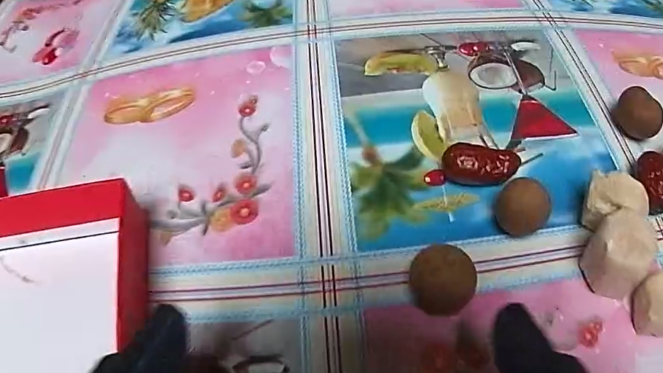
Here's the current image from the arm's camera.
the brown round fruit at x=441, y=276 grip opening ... 2 centimeters
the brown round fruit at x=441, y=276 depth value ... 13 centimeters
